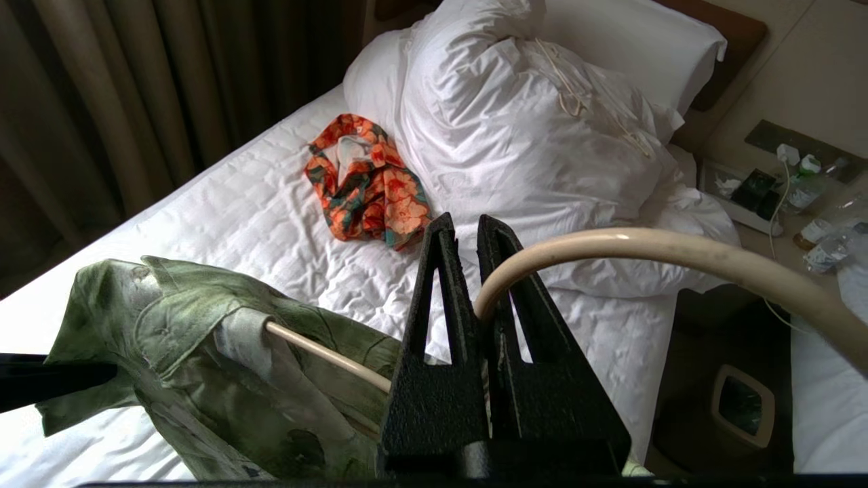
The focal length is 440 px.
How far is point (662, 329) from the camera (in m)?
1.032
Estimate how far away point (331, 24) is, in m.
1.970
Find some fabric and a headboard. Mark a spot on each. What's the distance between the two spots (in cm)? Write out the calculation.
Fabric: pixel (371, 195), depth: about 100.1 cm
Headboard: pixel (742, 29), depth: about 119.2 cm
Difference in the image plane: about 110.5 cm
Depth difference = 119.2 - 100.1 = 19.1 cm
Total distance = sqrt(difference in the image plane^2 + depth difference^2) = sqrt(110.5^2 + 19.1^2) = 112.1 cm
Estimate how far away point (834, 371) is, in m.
1.115
